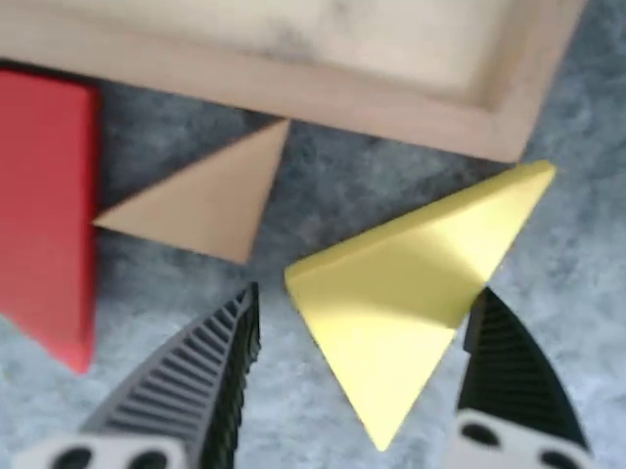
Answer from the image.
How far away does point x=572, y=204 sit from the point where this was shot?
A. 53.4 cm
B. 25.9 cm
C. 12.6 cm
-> C
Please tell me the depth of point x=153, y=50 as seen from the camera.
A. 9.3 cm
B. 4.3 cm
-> A
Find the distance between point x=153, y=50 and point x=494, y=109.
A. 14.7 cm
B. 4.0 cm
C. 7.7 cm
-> C
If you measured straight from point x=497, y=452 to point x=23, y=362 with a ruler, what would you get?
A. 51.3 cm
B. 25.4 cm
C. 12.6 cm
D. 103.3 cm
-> C
